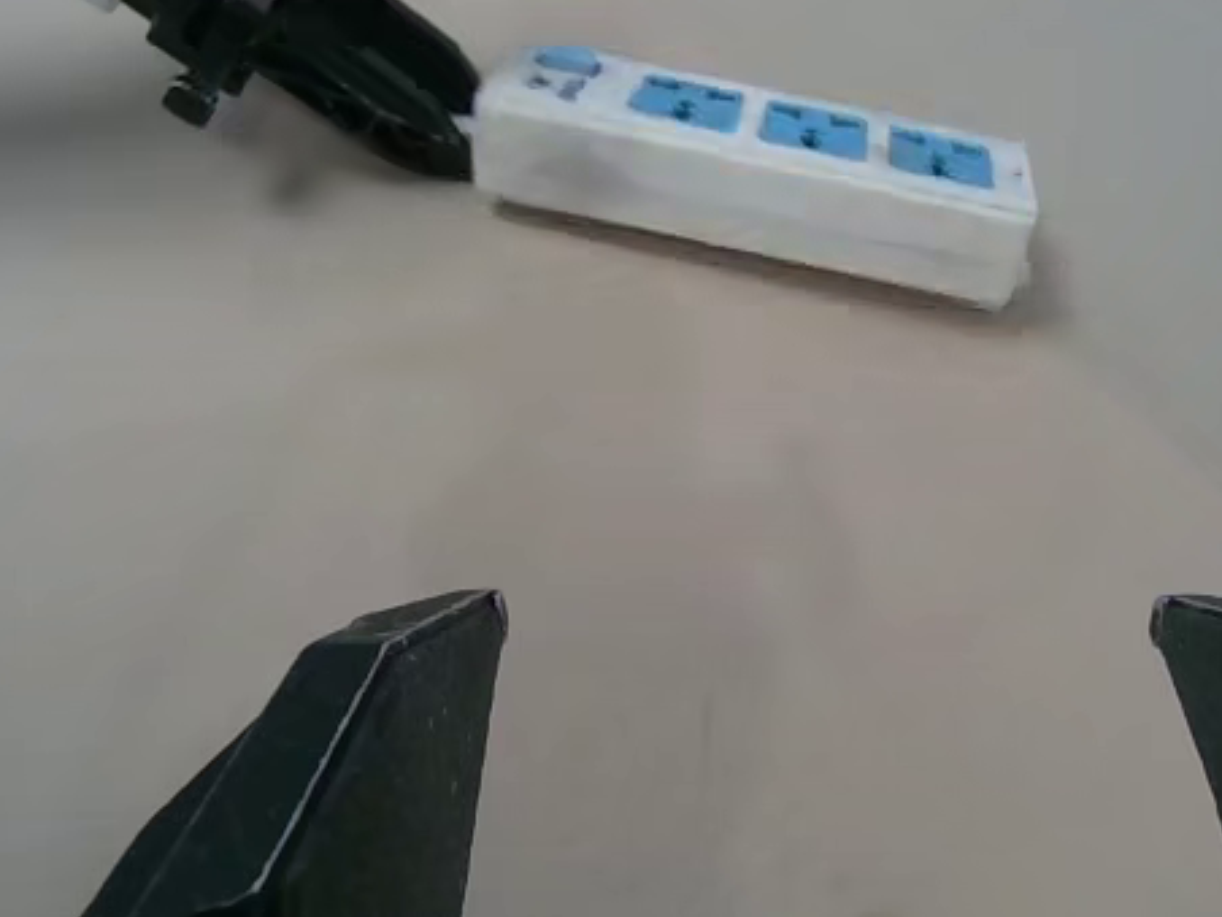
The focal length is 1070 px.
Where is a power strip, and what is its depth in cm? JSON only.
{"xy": [585, 131], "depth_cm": 33.2}
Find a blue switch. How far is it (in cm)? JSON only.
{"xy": [566, 60], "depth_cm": 34.9}
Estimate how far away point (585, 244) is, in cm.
34.5
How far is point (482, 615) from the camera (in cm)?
9.9
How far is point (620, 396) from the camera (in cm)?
30.8
